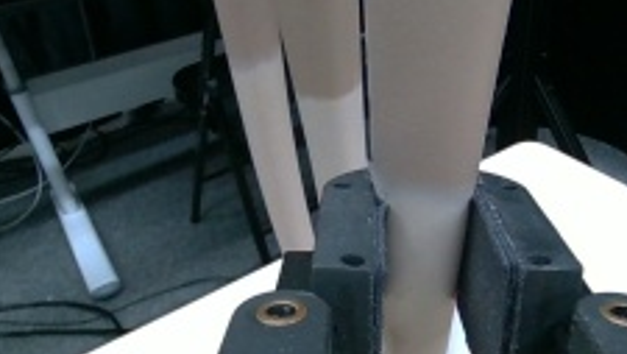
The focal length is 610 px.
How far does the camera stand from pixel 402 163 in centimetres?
9.3

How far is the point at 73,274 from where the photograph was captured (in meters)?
1.534

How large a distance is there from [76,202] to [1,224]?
22.1cm

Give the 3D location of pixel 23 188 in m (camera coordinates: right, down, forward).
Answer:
(-0.845, 0.037, 1.879)

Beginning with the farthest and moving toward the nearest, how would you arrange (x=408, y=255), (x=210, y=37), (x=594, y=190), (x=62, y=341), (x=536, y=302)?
(x=62, y=341)
(x=210, y=37)
(x=594, y=190)
(x=408, y=255)
(x=536, y=302)

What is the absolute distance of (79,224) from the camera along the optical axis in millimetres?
1635

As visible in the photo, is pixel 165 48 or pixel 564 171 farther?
pixel 165 48

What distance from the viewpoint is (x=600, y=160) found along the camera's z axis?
156.8 cm

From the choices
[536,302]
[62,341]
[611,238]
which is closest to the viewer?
[536,302]

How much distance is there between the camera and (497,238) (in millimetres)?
85

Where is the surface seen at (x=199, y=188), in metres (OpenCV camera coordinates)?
(-0.270, 0.029, 1.501)

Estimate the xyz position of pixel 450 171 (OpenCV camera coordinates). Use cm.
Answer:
(2.1, -0.1, 9.2)

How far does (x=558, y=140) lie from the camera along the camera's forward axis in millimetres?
1440

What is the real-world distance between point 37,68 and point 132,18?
0.326 metres

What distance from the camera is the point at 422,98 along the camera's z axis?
3.37 inches

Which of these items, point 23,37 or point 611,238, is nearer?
point 611,238

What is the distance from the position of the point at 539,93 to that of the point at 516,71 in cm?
7.8

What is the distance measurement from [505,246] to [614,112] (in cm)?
150.2

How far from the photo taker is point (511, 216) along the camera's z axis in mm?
90

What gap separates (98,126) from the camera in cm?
204.0

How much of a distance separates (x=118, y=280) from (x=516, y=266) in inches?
58.49

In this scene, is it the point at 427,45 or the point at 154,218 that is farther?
the point at 154,218
